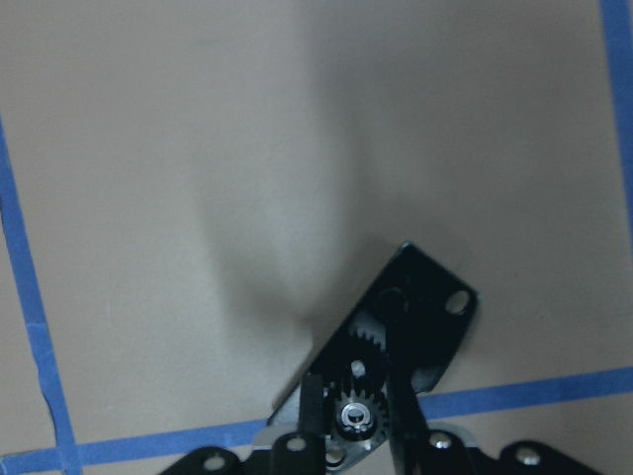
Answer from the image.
pixel (403, 292) depth = 18 cm
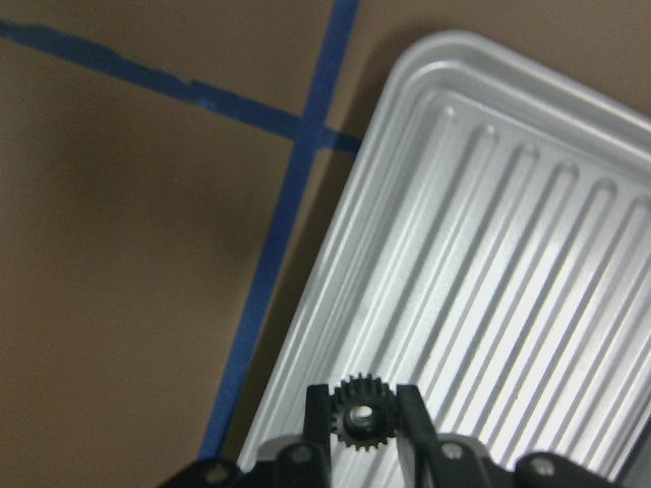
pixel (81, 193) depth = 20 cm
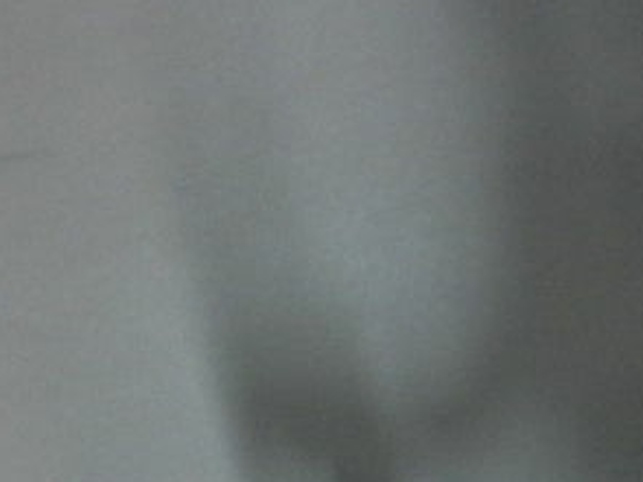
pixel (51, 303) depth = 20 cm
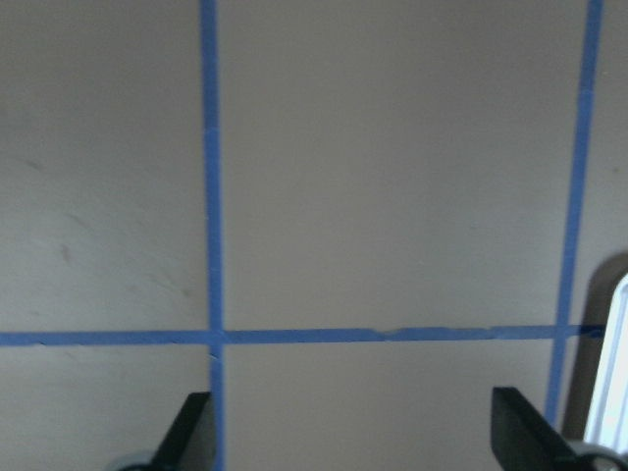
pixel (353, 358) depth = 32 cm
